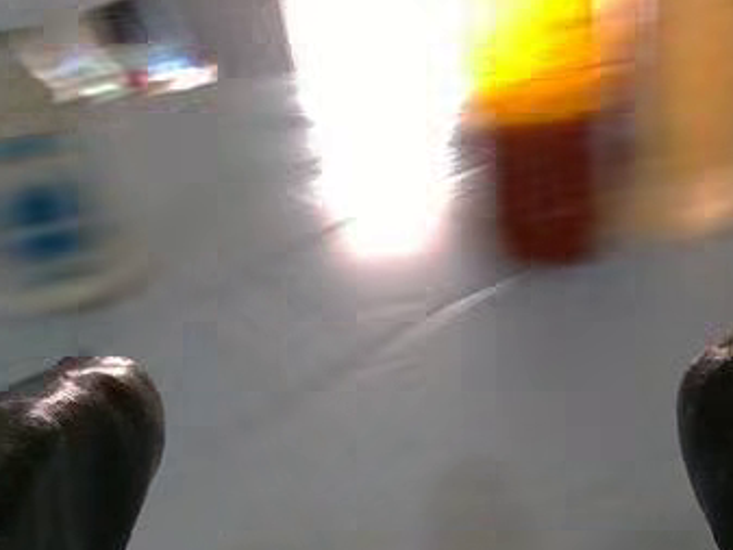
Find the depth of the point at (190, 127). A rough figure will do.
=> About 78 cm
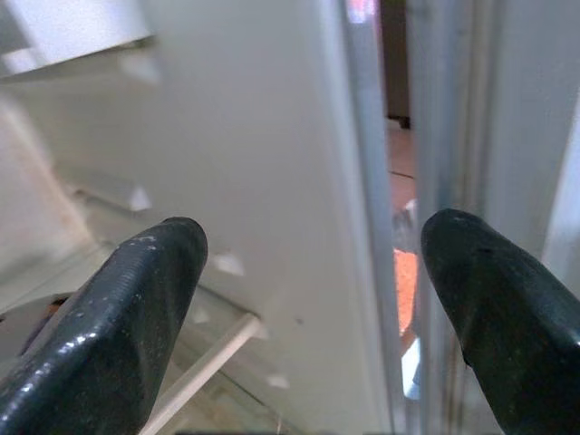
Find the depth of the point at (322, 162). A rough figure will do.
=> About 15 cm
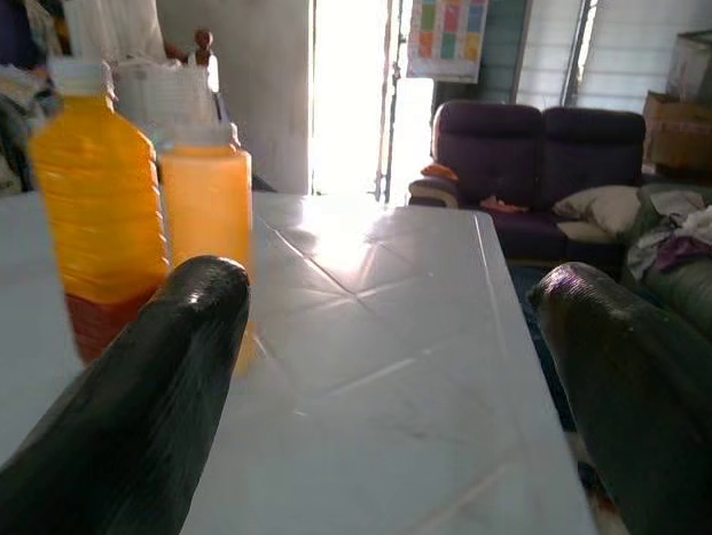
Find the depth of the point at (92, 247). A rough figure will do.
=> About 27 cm
